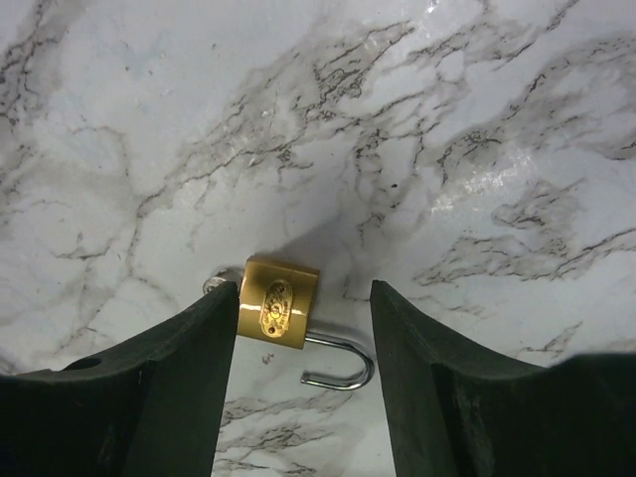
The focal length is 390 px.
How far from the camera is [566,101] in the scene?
144 millimetres

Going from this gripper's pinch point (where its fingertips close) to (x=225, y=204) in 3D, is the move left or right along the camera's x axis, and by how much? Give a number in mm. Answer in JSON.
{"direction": "left", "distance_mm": 35}

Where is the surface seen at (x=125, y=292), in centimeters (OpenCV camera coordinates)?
(-9.3, 2.5, 18.6)

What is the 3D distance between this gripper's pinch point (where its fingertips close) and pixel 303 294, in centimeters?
1.6

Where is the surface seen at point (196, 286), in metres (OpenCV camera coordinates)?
(-0.058, 0.021, 0.181)

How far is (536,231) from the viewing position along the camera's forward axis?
15.9 cm

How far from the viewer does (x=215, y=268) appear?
17.8 cm

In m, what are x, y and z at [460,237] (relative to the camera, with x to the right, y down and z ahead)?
(0.058, -0.002, 0.162)

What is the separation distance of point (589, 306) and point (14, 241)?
0.865 ft

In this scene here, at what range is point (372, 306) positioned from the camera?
6.22 inches

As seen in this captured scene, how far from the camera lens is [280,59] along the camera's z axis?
0.149m

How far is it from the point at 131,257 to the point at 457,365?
0.157 m

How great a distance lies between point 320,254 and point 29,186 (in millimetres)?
135

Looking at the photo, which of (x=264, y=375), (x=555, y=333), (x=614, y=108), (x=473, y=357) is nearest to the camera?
(x=473, y=357)

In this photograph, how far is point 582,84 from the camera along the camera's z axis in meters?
0.141

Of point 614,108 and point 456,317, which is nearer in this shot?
point 614,108

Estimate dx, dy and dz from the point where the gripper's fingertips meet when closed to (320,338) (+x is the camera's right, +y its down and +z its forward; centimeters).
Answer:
(0.6, 2.6, 3.2)

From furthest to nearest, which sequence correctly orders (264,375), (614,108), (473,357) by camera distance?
(264,375) → (614,108) → (473,357)

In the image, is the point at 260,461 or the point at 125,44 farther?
the point at 260,461

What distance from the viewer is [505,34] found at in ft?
0.456

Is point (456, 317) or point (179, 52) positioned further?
point (456, 317)

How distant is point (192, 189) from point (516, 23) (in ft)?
0.460

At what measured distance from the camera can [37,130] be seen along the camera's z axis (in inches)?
6.55

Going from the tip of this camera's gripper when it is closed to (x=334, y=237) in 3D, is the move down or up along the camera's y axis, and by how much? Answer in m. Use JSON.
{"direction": "up", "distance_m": 0.021}

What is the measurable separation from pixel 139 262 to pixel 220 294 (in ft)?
0.242

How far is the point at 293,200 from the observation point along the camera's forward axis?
0.165m

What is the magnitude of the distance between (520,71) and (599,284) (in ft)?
0.310
